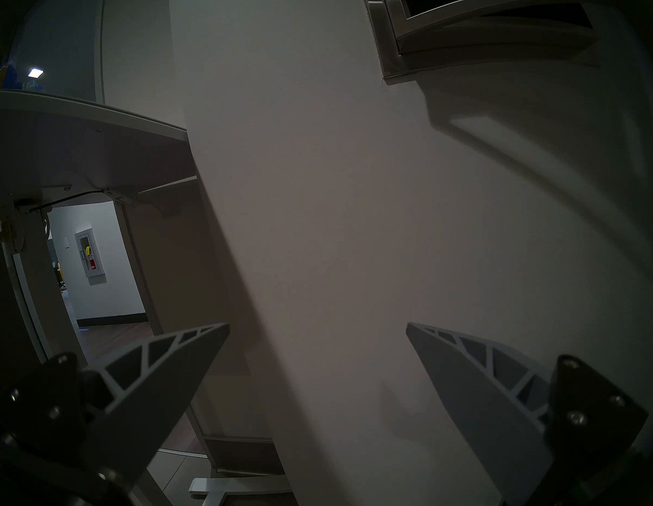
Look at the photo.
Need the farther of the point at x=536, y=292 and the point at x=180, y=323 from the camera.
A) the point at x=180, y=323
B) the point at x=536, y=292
A
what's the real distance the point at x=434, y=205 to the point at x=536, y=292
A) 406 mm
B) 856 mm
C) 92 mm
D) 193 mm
D
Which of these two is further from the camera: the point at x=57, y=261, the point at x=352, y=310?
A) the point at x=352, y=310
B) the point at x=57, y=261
B
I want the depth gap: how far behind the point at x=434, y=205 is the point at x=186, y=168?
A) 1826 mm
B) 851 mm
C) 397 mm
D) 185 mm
D
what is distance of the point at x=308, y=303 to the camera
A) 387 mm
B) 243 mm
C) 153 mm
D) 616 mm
A
